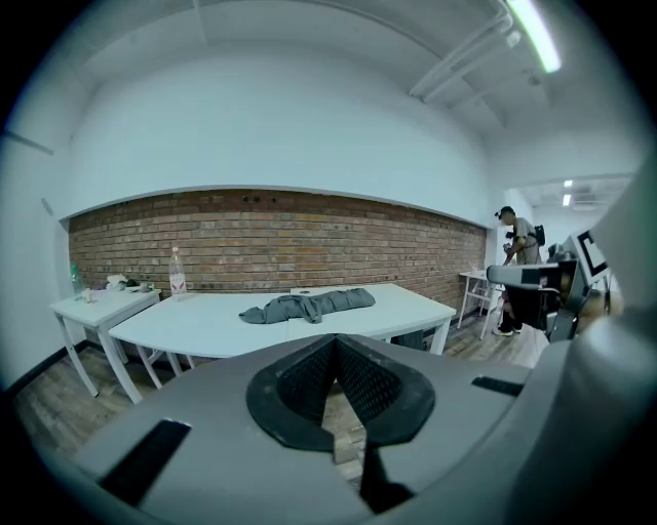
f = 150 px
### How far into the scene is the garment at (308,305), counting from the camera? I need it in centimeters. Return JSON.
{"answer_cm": 61.3}

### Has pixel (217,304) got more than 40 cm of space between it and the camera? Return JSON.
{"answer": true}

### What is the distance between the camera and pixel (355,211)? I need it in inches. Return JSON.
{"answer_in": 46.0}

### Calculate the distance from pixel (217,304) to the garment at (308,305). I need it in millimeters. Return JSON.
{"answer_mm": 549}

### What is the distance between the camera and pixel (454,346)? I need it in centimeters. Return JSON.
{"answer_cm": 132.4}

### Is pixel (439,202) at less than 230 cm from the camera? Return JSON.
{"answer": true}

